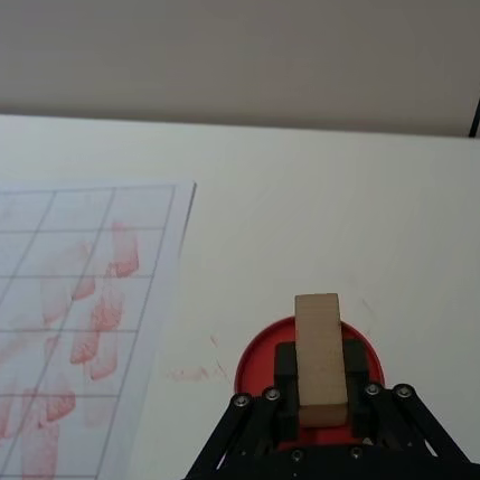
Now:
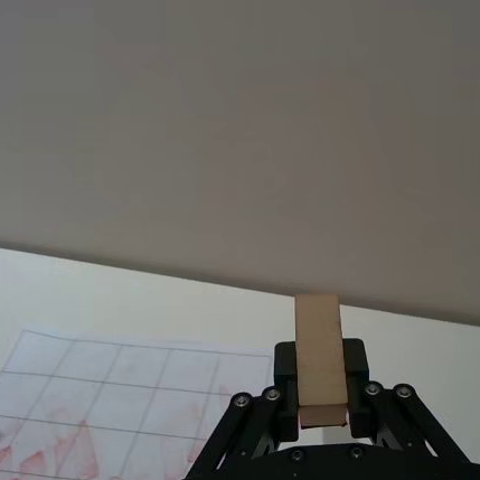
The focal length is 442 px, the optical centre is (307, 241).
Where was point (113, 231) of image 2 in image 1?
out of view
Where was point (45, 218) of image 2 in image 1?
out of view
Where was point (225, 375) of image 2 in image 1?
[120, 211]
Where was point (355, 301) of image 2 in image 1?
[275, 123]
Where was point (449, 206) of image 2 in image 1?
out of view
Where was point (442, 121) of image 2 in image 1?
out of view
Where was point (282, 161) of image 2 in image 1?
out of view
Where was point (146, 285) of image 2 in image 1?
[26, 130]
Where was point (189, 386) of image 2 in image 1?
[76, 225]
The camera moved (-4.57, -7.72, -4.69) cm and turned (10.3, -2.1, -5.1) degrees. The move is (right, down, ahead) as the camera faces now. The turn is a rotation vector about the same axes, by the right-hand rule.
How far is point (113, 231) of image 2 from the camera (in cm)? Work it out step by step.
Same point in image 1: out of view, so can't triangulate
Depth by eye ≈ 37.2 cm
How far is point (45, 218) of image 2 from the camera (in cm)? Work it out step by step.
Same point in image 1: out of view, so can't triangulate
Depth by eye ≈ 38.0 cm
